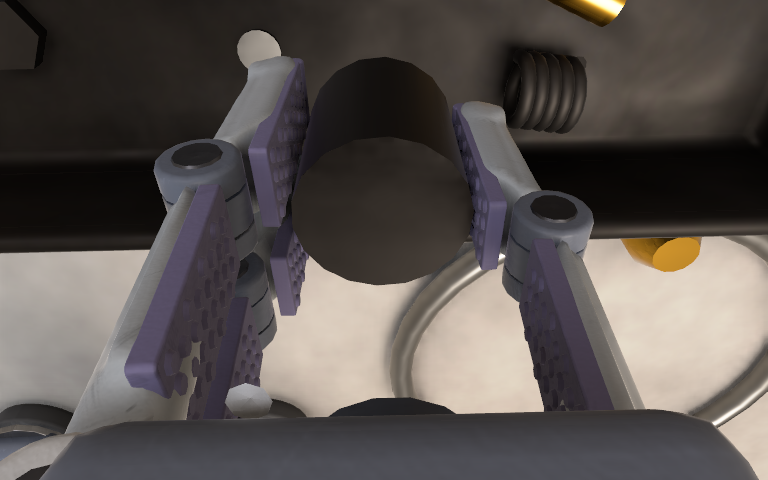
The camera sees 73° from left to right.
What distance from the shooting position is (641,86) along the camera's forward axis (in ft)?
0.76

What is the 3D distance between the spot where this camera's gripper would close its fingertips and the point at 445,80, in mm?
114

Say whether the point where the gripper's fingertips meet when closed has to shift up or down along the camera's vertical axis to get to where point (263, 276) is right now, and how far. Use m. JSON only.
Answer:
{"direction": "down", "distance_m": 0.026}

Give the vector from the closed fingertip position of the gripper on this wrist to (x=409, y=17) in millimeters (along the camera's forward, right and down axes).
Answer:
(81, 11, -72)

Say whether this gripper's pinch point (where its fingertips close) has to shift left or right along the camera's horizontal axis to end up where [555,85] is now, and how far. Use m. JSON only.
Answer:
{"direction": "right", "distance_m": 0.067}

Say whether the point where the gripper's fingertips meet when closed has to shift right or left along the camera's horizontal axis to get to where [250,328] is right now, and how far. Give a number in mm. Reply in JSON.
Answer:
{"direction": "left", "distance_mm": 25}

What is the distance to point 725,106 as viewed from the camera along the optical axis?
23.9 cm

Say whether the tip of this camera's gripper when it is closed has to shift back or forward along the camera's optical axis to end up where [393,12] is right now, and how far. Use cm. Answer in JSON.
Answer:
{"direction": "forward", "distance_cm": 7.9}

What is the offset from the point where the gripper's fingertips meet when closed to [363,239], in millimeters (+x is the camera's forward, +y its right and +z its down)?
(-13, -4, 18)

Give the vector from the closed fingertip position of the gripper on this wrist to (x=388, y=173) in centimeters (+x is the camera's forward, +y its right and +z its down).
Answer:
(-2.4, 0.1, 0.4)

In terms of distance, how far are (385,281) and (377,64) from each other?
55 millimetres

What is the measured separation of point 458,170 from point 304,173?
3.2cm

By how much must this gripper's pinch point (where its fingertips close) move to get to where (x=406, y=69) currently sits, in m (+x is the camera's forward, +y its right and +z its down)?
(0.002, 0.006, -0.026)

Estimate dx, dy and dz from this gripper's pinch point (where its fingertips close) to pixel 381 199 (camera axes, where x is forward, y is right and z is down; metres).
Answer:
(-0.020, 0.000, 0.009)

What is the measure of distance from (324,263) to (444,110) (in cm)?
4.9

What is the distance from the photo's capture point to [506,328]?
13.63 inches

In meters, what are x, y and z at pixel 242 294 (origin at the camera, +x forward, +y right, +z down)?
(0.103, -0.028, 0.011)

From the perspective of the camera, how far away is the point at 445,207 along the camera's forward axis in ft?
0.37

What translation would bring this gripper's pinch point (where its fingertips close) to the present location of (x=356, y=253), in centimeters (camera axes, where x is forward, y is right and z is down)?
(-1.1, -0.6, 2.1)

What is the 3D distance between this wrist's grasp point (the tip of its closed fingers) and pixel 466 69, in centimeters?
11.6
